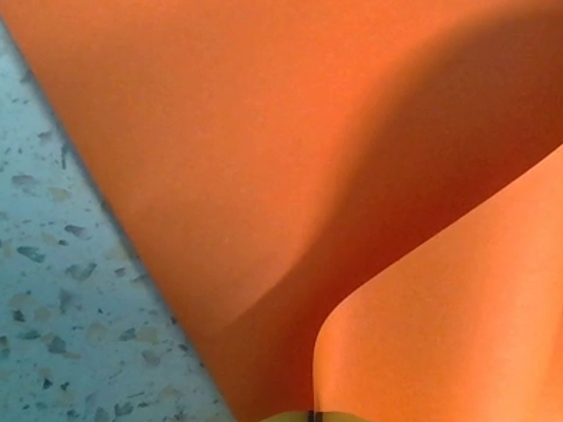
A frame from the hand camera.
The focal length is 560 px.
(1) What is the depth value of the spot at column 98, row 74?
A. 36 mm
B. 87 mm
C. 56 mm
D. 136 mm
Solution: B
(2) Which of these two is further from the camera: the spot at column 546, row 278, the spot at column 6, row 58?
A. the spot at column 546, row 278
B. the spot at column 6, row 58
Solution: A
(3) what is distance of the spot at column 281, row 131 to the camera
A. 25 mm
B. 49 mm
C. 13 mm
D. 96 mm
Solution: D
